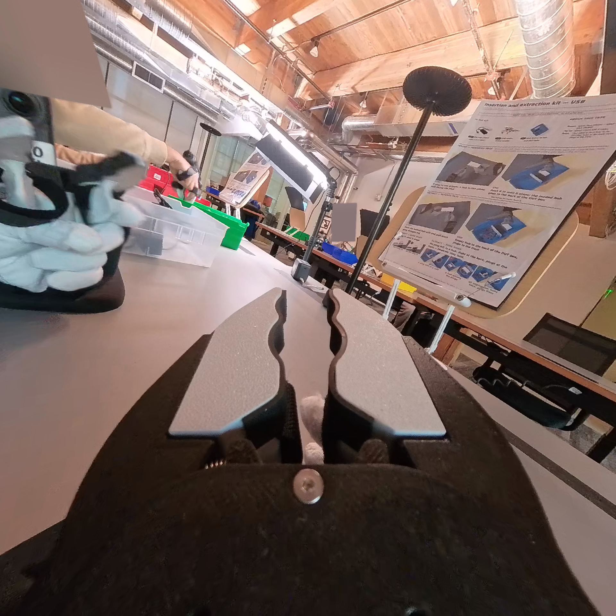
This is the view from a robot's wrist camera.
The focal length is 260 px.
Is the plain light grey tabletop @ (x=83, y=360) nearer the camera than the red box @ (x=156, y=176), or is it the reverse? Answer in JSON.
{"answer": "plain light grey tabletop"}
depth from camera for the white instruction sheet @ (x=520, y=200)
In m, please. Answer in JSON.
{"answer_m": 0.488}
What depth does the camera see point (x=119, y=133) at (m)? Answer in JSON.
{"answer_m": 0.601}
